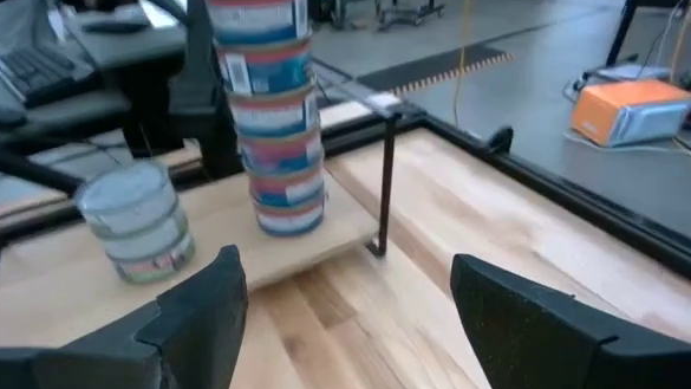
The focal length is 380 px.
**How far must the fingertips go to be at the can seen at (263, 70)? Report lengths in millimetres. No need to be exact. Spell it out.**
Two hundred forty-seven millimetres.

